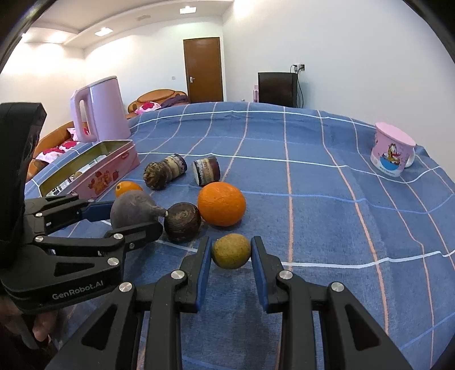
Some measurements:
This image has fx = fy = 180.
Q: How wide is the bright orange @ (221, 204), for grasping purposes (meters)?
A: Approximately 0.045 meters
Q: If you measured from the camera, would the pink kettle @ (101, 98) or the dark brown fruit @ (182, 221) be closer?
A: The dark brown fruit
